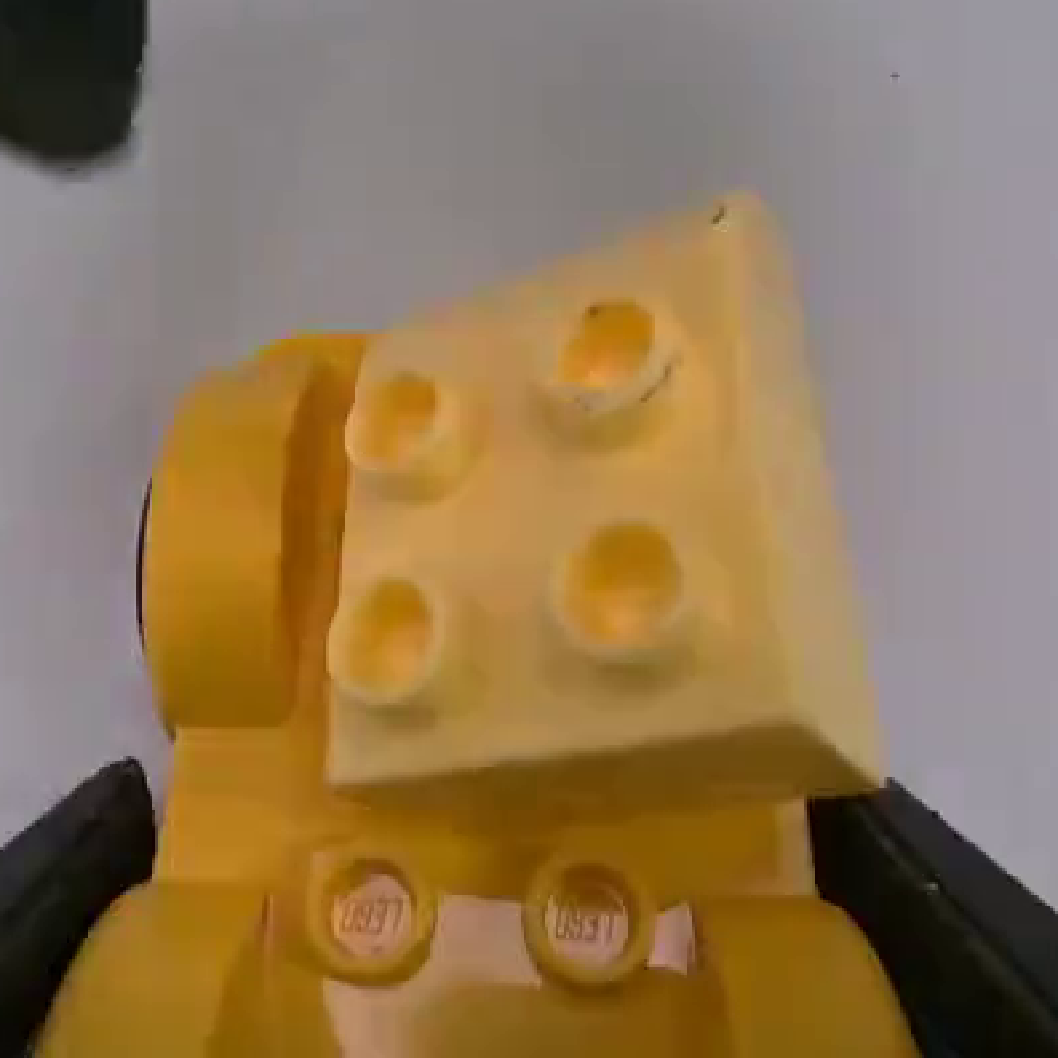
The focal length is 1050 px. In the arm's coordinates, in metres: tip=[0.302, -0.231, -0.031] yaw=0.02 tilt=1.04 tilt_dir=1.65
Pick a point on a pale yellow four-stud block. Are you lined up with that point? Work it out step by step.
Pale yellow four-stud block: pixel (573, 490)
Spot straight below the gripper: (479, 813)
Gap right in the image ≈ 0.010 m
Gap up in the image ≈ 0.012 m
Image right, in the arm's axes = (cos(yaw), sin(yaw)) = (cos(0.02), sin(0.02)) = (1.000, 0.020)
Image up, in the arm's axes = (-sin(yaw), cos(yaw)) = (-0.020, 1.000)
Move = gap right * image right + gap up * image up = 0.010 * (1.000, 0.020) + 0.012 * (-0.020, 1.000) = (0.010, 0.012) m
New position = tip + move = (0.302, -0.231) + (0.010, 0.012) = (0.312, -0.219) m
Distance to move = sqrt(0.010^2 + 0.012^2) = 0.016 m
Lined up (within 0.02 m)? 0.016 < 0.02, so yes
